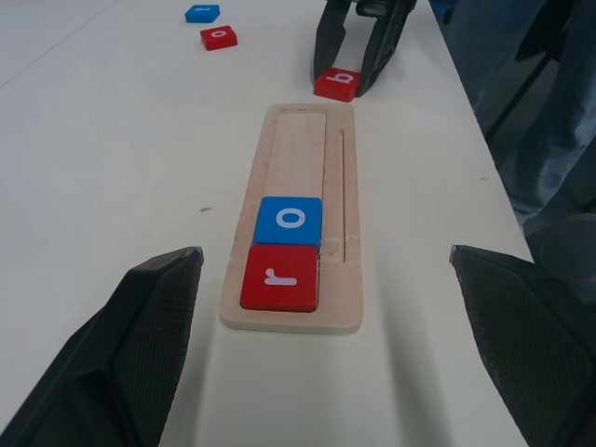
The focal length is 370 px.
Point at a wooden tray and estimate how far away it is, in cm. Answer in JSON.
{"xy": [304, 157], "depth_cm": 20.9}
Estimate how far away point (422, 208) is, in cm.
18.6
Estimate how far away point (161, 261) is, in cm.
8.6
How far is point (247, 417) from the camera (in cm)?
12.5
